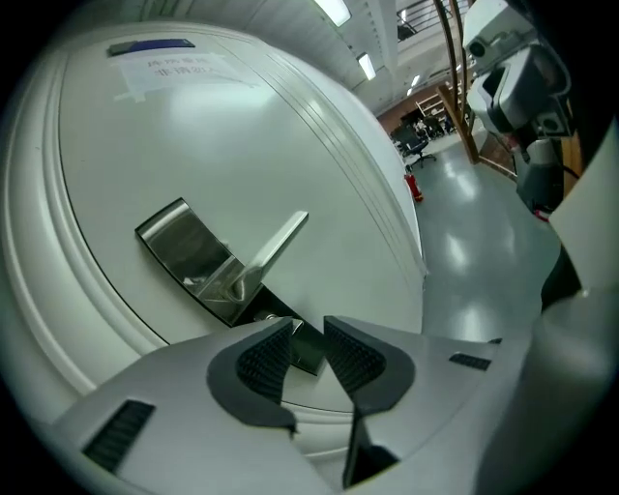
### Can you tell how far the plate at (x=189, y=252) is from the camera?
That's 13.6 centimeters.

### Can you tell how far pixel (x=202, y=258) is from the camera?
That's 14.5 centimeters.

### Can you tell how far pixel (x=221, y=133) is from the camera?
That's 20.1 centimeters.

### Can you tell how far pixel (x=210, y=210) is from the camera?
That's 17.0 centimeters.

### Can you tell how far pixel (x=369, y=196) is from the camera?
That's 57.4 centimeters.

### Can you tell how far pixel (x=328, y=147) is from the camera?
That's 45.1 centimeters.

